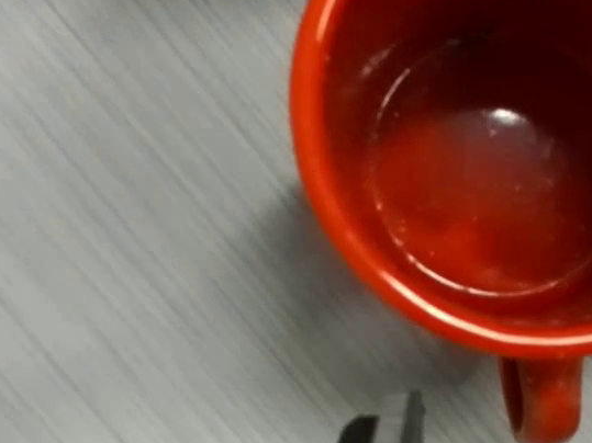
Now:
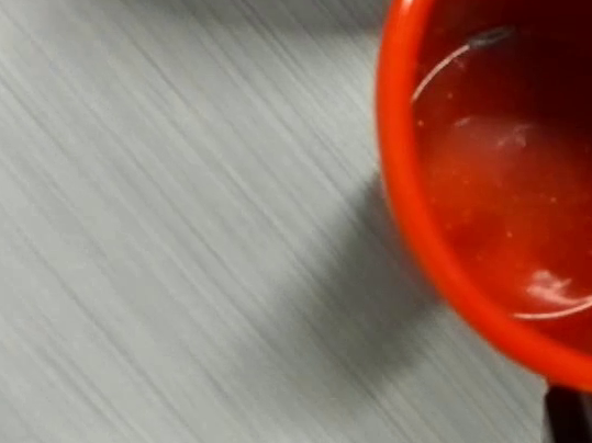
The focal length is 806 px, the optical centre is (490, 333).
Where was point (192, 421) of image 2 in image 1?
[88, 391]
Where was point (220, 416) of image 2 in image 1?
[118, 385]
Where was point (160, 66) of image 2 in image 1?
[53, 2]
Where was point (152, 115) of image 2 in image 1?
[43, 56]
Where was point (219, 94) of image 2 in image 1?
[117, 34]
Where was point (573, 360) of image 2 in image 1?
moved
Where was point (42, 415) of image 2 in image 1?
out of view
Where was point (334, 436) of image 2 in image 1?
[243, 410]
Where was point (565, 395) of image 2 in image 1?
moved
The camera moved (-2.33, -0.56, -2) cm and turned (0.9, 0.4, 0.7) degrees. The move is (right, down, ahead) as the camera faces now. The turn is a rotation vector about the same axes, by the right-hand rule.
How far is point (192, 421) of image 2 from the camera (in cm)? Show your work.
Match in image 1: (88, 391)
Lens distortion: small
Corrected for the turn = (88, 391) rotated by (-0.9, -0.4, -0.7) degrees = (81, 409)
Parallax in x = 81 - 192 = -111 px
Pixels from centre = 81 - 490 = -409 px
Depth = (focal length * move right - pixels from centre * move ahead) / parallax = (806 * (-2.33) - (-409) * (-2)) / (-111) = (-1877.98 - 818) / (-111) = -2695.98 / (-111) = 24.3 cm
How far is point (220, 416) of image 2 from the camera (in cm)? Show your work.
Match in image 1: (118, 385)
Lens distortion: small
Corrected for the turn = (118, 385) rotated by (-0.9, -0.4, -0.7) degrees = (111, 403)
Parallax in x = 111 - 220 = -109 px
Pixels from centre = 111 - 490 = -379 px
Depth = (focal length * move right - pixels from centre * move ahead) / parallax = (806 * (-2.33) - (-379) * (-2)) / (-109) = (-1877.98 - 758) / (-109) = -2635.98 / (-109) = 24.2 cm
